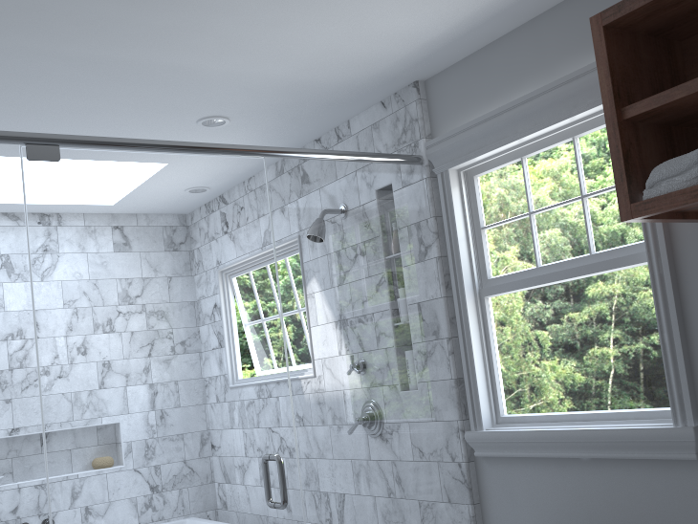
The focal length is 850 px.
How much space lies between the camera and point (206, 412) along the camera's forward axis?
6953mm

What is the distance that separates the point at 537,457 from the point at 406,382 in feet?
10.8

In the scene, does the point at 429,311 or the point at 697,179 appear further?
the point at 429,311

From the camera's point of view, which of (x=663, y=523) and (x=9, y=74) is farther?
(x=9, y=74)

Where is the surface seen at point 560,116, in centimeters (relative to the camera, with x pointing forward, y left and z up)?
(283, -70, 48)

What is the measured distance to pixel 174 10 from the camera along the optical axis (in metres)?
2.60

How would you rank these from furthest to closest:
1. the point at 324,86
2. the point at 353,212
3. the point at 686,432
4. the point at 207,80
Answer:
1. the point at 353,212
2. the point at 324,86
3. the point at 207,80
4. the point at 686,432

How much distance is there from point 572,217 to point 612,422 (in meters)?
13.1

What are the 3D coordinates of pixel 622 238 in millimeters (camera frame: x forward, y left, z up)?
(14739, -4779, 407)

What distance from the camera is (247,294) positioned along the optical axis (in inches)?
289

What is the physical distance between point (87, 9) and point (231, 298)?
496 cm

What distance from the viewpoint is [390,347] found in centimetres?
640

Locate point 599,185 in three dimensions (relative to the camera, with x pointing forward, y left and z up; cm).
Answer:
(1523, -450, 138)

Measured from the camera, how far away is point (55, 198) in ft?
24.3

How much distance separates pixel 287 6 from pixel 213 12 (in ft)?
0.75

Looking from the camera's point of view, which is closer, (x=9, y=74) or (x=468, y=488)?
(x=9, y=74)

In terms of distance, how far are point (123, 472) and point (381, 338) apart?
219cm

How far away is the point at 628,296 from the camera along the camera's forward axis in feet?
47.1

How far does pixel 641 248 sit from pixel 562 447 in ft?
2.37

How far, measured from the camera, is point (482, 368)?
3237 mm

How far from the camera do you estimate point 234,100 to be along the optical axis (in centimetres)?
345

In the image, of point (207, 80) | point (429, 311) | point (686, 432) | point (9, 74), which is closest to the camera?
point (686, 432)

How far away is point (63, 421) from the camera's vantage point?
6.39 m
